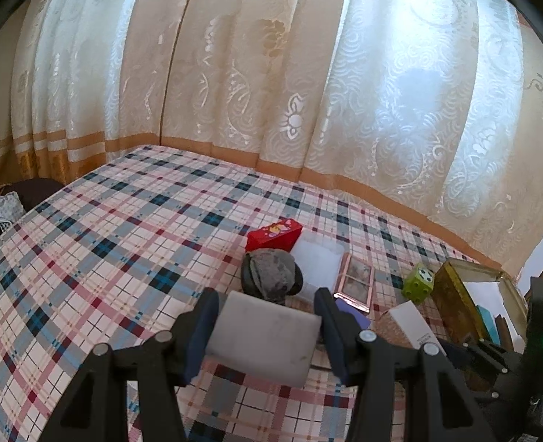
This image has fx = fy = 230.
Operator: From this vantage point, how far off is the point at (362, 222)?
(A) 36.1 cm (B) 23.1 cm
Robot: (A)
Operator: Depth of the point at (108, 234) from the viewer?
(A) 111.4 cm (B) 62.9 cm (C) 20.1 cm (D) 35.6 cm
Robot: (C)
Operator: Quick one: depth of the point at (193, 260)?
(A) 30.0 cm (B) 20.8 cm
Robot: (B)
